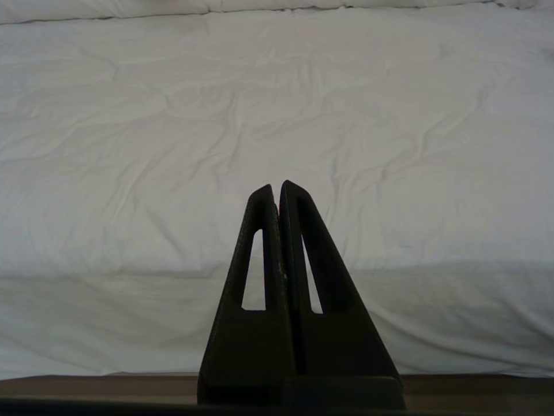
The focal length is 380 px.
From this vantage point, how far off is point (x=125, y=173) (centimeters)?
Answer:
I'd say 53.2 centimeters.
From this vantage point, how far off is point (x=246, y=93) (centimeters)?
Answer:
I'd say 73.3 centimeters.
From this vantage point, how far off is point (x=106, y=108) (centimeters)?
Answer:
I'd say 67.1 centimeters.
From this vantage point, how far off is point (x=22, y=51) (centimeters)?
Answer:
I'd say 85.7 centimeters.
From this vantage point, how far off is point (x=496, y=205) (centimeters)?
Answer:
I'd say 51.8 centimeters.
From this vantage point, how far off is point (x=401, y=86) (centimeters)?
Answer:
I'd say 76.8 centimeters.
